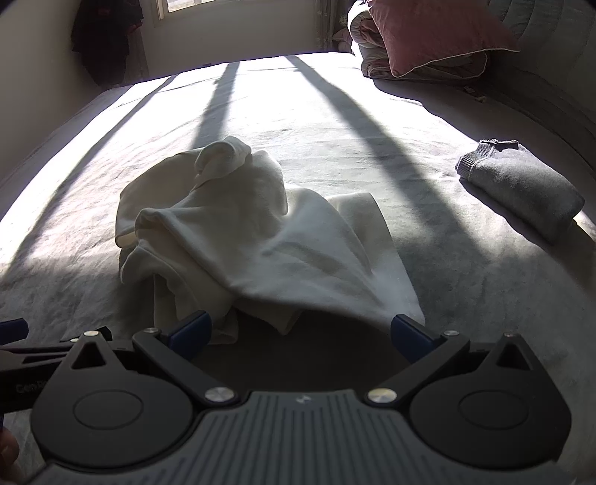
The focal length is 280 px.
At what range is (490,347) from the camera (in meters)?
0.073

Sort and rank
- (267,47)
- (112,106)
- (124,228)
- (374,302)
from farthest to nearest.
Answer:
1. (267,47)
2. (112,106)
3. (124,228)
4. (374,302)

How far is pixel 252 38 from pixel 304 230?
2.519m

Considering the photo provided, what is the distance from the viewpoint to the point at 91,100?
5.092 feet

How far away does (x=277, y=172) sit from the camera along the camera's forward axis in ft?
0.947

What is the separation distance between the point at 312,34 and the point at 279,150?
7.378ft

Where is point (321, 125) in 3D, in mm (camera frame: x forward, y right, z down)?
(486, 38, -231)

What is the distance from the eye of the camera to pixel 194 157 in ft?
0.939

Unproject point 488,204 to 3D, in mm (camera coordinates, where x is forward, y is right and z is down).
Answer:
(312, 255, -60)

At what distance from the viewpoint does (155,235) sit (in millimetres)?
198

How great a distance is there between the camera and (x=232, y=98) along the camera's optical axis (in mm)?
674

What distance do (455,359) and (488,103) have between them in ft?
2.947

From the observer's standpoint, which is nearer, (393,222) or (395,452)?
(395,452)

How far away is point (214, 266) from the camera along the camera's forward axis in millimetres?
193

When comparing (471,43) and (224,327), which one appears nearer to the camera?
(224,327)

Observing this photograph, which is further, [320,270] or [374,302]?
[320,270]

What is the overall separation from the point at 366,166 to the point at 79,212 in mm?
478

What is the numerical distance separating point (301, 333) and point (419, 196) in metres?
0.231

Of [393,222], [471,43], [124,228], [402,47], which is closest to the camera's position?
[124,228]

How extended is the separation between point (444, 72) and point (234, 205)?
35.71 inches

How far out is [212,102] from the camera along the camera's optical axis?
2.201 ft

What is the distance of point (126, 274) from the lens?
186 mm

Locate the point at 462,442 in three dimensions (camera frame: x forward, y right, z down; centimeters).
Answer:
(3.7, 3.1, 3.8)
